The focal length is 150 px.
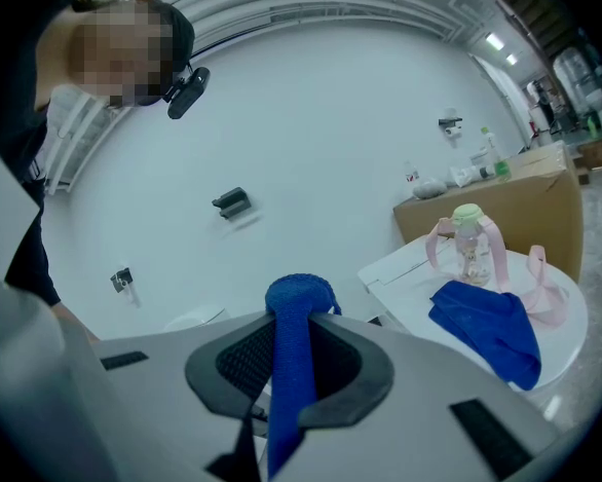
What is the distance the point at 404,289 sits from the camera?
411mm

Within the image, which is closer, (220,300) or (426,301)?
(426,301)

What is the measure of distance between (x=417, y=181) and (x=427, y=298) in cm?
68.3

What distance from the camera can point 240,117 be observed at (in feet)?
2.618

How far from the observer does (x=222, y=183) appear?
0.818m

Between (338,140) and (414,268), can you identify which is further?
(338,140)

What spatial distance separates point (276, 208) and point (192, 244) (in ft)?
1.873

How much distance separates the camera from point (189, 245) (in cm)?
83.4

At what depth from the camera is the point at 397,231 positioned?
0.861m

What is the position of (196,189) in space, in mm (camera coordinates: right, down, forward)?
(-642, -316, 815)

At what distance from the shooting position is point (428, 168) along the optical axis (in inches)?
33.27

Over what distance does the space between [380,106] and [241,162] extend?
1.041 m

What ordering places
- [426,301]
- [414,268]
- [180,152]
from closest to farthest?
[426,301]
[414,268]
[180,152]

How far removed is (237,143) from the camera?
0.807 metres

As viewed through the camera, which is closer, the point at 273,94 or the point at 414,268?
the point at 414,268

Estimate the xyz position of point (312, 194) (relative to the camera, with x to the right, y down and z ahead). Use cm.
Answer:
(6.6, -25.6, 83.6)

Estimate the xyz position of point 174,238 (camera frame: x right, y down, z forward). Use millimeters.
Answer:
(-818, -9, 829)

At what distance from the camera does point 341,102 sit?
813 mm

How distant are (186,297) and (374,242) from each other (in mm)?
1245

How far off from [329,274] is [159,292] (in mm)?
1188

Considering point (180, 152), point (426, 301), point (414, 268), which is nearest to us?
point (426, 301)

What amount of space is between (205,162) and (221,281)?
0.741 meters

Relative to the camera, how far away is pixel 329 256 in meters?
0.860
